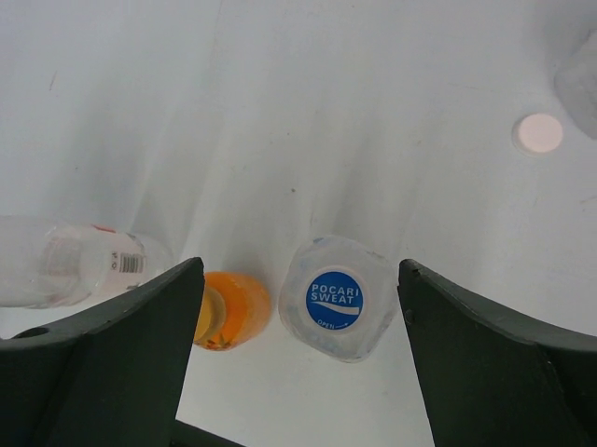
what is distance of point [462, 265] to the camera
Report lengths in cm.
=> I'd say 33.4 cm.
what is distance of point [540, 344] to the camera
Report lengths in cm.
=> I'd say 6.5 cm.
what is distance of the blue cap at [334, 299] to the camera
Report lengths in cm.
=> I'd say 15.4 cm.
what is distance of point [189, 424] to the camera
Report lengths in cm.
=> I'd say 35.0 cm.
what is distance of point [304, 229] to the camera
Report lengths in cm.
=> I'd say 36.4 cm.
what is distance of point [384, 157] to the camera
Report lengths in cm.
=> I'd say 36.3 cm.
